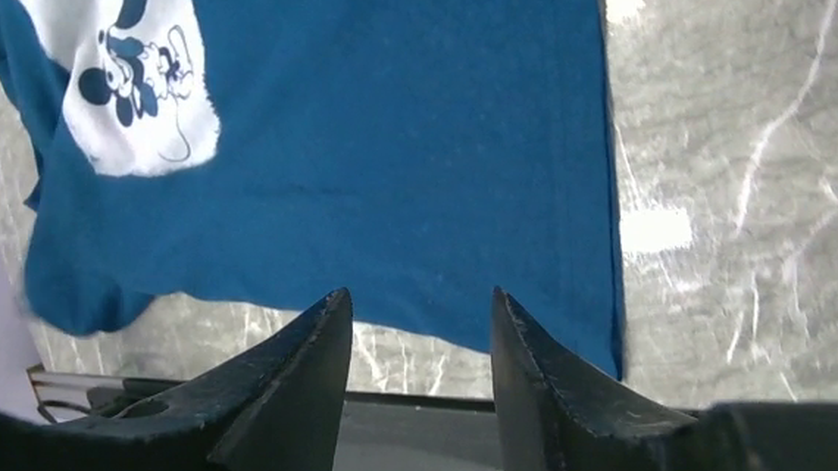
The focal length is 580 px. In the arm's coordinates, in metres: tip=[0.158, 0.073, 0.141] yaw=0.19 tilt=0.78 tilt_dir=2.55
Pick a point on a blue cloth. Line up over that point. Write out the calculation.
Blue cloth: pixel (288, 93)
Spot straight below the gripper: (606, 185)
Gap right in the image ≈ -0.196 m
Gap up in the image ≈ 0.026 m
Image right, in the arm's axes = (cos(yaw), sin(yaw)) = (cos(0.19), sin(0.19)) = (0.982, 0.189)
Image up, in the arm's axes = (-sin(yaw), cos(yaw)) = (-0.189, 0.982)
Move = gap right * image right + gap up * image up = -0.196 * (0.982, 0.189) + 0.026 * (-0.189, 0.982) = (-0.197, -0.012) m
Target = tip + move = (0.158, 0.073) + (-0.197, -0.012) = (-0.039, 0.061) m
Distance to move = sqrt((-0.197)^2 + (-0.012)^2) = 0.197 m
Lined up before moving (within 0.02 m)? 0.197 >= 0.02, so no
